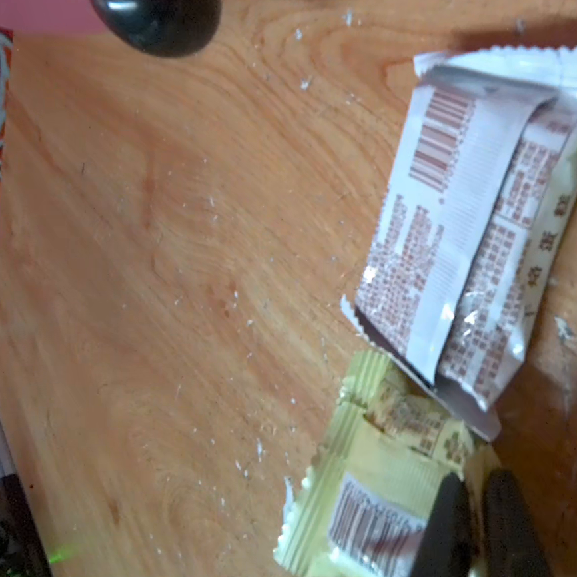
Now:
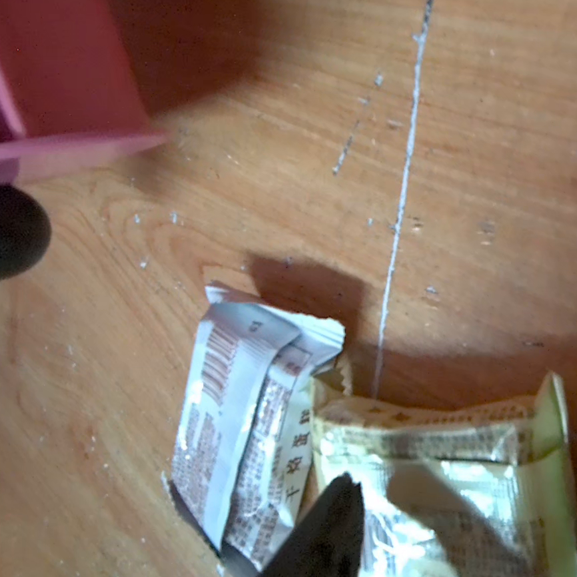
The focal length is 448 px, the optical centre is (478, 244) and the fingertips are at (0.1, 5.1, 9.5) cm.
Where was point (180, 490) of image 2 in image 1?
[371, 313]
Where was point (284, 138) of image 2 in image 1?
out of view
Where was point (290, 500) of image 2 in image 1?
[525, 321]
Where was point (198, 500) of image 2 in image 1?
[400, 319]
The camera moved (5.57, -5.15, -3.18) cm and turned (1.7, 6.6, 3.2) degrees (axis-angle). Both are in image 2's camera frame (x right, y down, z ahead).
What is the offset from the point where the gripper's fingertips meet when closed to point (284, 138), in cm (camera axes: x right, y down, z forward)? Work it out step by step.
In image 1: out of view, so can't triangulate
Depth ≈ 14.5 cm
Right of the camera ≈ -6.3 cm
Down from the camera ≈ -3.2 cm
From the fingertips = (right, down, depth) - fingertips = (-6.3, -3.2, 14.5) - (0.1, 5.1, 9.5) = (-6.4, -8.3, 5.0) cm
Between the fingers? no
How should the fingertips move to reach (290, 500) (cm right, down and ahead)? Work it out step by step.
In image 1: (525, 321)
Lens distortion: small
With the camera's turn undone = (525, 321) rotated by (-1.7, -6.6, -3.2) degrees = (478, 333)
Parallax in x = 478 - 290 = 188 px
Pixels from centre = 478 - 478 = 0 px
Depth = (focal length * move right - pixels from centre * move ahead) / parallax = (448 * 5.57 - 0 * (-3.18)) / 188 = (2495.36 - 0) / 188 = 2495.36 / 188 = 13.3 cm
Right of the camera ≈ -5.6 cm
Down from the camera ≈ 7.1 cm
From the fingertips = (right, down, depth) - fingertips = (-5.6, 7.1, 13.3) - (0.1, 5.1, 9.5) = (-5.7, 2.0, 3.8) cm
Between the fingers? no
